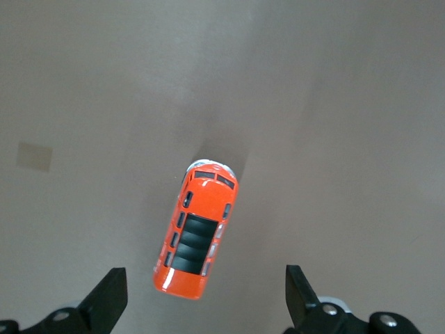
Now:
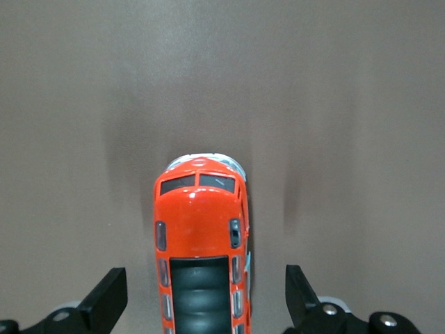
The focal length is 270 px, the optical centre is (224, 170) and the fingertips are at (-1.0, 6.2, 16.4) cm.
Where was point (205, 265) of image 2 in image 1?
[204, 222]
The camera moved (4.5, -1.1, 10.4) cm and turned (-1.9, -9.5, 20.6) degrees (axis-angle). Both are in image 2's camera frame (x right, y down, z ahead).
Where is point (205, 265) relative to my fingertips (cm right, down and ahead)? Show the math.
Match in image 1: (204, 222)
Lens distortion: small
With the camera's turn undone = (204, 222) rotated by (1.9, 9.5, -20.6) degrees = (266, 209)
Disparity in x = 266 − 205 = 61 px
Pixels from centre = 266 − 224 = 42 px
Depth = (focal length × move right − pixels from centre × move ahead) / disparity = (270 × 4.5 − 42 × 10.4) / 61 = (1215 − 436.8) / 61 = 778.2 / 61 = 12.8 cm
Right of the camera = (x − centre x) × depth / focal length = (205 − 224) × 12.8 / 270 = -0.9 cm
Down from the camera = (y − centre y) × depth / focal length = (265 − 170) × 12.8 / 270 = 4.5 cm
From the fingertips = (right, down, depth) − fingertips = (-0.9, 4.5, 12.8) − (-1.0, 6.2, 16.4) = (0.1, -1.7, -3.6) cm
Is that point where the fingertips would close? no
